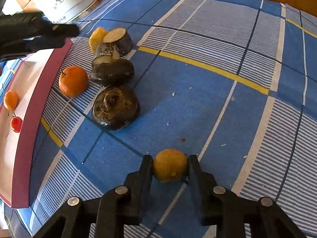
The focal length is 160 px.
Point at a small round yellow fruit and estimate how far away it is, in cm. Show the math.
Position in the image: (170, 165)
Endpoints: (170, 148), (170, 182)
Apparent span = 182 − 148 = 34 px
True span ≈ 2.5 cm
Depth = focal length × true span ÷ apparent span = 160 × 2.5 ÷ 34 = 11.8 cm
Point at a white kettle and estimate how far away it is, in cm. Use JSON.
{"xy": [66, 2], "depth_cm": 24.2}
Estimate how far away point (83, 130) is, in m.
0.160
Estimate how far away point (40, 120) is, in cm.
18.1
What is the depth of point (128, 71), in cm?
15.1
